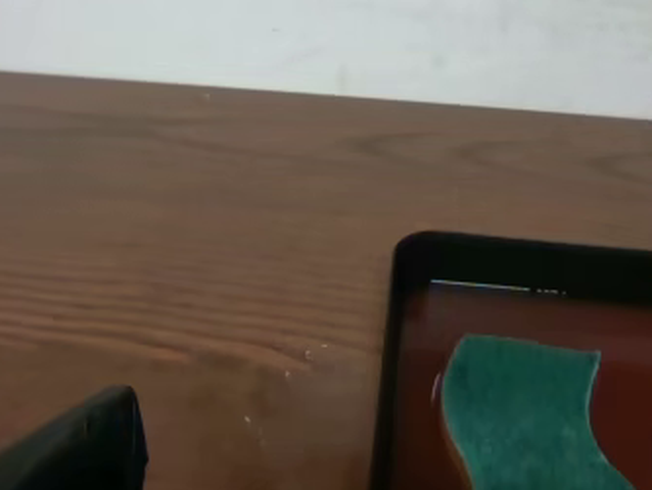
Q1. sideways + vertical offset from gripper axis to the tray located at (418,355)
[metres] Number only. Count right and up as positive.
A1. 0.008, -0.143

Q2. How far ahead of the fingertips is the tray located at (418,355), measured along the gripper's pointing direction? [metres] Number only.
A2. 0.185

